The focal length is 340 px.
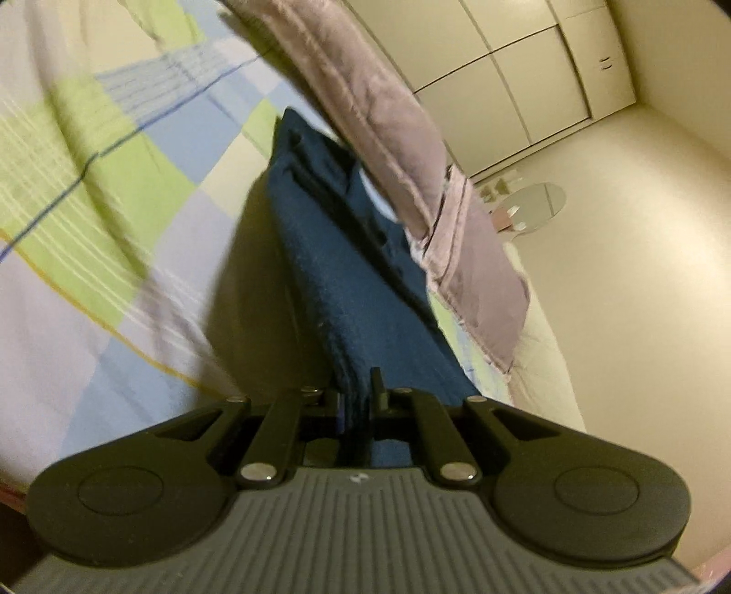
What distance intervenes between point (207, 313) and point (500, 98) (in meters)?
2.530

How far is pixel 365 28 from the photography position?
162.9cm

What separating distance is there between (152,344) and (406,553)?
17.3cm

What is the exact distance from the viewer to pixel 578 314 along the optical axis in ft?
4.709

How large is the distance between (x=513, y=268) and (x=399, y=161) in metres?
0.790

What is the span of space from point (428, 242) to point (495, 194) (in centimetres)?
166.0

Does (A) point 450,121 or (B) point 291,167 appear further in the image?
(A) point 450,121

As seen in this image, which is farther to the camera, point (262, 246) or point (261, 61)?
point (261, 61)

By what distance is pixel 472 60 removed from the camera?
179.2cm

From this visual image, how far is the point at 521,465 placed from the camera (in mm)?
57

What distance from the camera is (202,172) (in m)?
0.274

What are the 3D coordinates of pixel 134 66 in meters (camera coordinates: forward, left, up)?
(0.227, 0.219, 0.220)

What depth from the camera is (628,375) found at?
1.114 m

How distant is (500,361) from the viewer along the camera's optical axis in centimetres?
122.2

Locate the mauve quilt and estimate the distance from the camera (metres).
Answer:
(411, 151), 0.787 metres

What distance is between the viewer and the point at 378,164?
2.535 ft

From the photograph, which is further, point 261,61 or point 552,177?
point 552,177

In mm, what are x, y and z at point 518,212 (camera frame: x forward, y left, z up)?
(2070, -1089, 518)
